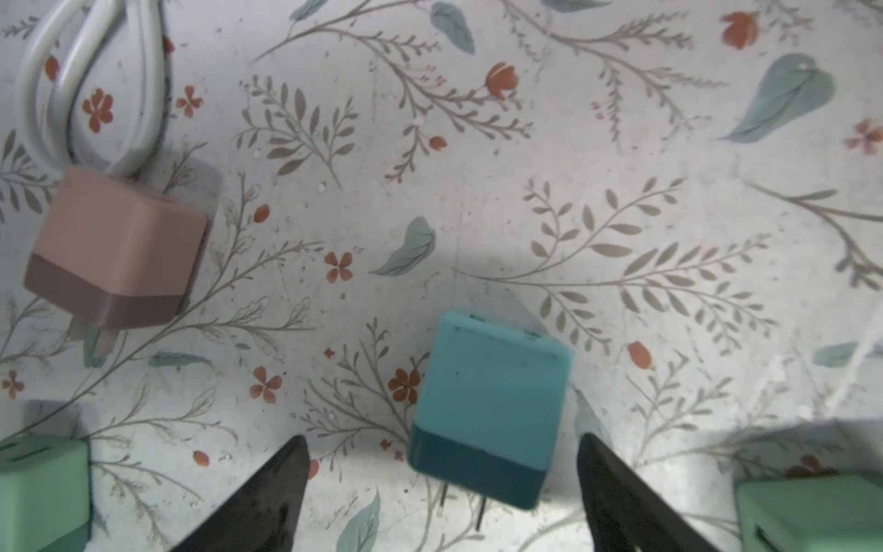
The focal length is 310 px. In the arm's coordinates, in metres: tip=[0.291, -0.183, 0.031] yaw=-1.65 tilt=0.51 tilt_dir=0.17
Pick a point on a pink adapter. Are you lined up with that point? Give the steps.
Pink adapter: pixel (114, 249)
Where the gripper would land: (439, 455)
Error right in the picture ≈ -0.110 m
Error up in the picture ≈ 0.059 m
Picture right, in the arm's axes = (cos(yaw), sin(yaw)) = (cos(-1.65), sin(-1.65)) = (-0.079, -0.997)
Picture up, in the arm's axes = (-sin(yaw), cos(yaw)) = (0.997, -0.079)
Move = error right × picture right + error up × picture up = -0.110 × (-0.079, -0.997) + 0.059 × (0.997, -0.079) = (0.068, 0.105) m
Target = tip + move = (0.291, -0.183) + (0.068, 0.105) = (0.359, -0.078) m
Distance to move = √(0.068² + 0.105²) = 0.125 m
Lined up (within 0.02 m)? 0.125 ≥ 0.02, so no
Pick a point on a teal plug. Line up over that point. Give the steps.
Teal plug: pixel (488, 411)
Where the gripper would land: (439, 455)
Error right in the picture ≈ 0.014 m
Error up in the picture ≈ 0.013 m
Picture right, in the arm's axes = (cos(yaw), sin(yaw)) = (cos(-1.65), sin(-1.65)) = (-0.079, -0.997)
Picture up, in the arm's axes = (-sin(yaw), cos(yaw)) = (0.997, -0.079)
Move = error right × picture right + error up × picture up = 0.014 × (-0.079, -0.997) + 0.013 × (0.997, -0.079) = (0.012, -0.015) m
Target = tip + move = (0.291, -0.183) + (0.012, -0.015) = (0.303, -0.198) m
Distance to move = √(0.012² + (-0.015)²) = 0.019 m
Lined up to begin with (within 0.02 m)? 0.019 < 0.02, so yes
